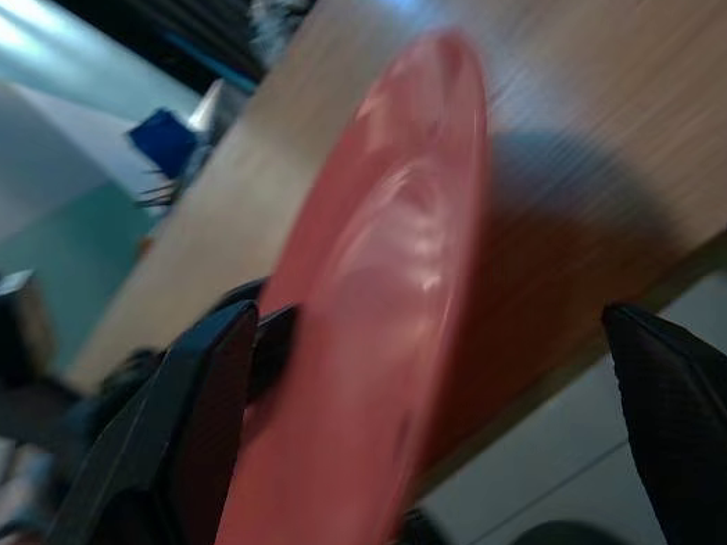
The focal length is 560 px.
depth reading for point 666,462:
9 centimetres.
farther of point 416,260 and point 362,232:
Point 362,232.
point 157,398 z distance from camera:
8 centimetres.
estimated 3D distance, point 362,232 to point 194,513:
14 centimetres.
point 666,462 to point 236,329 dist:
7 centimetres.
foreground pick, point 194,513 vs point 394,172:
Point 194,513.
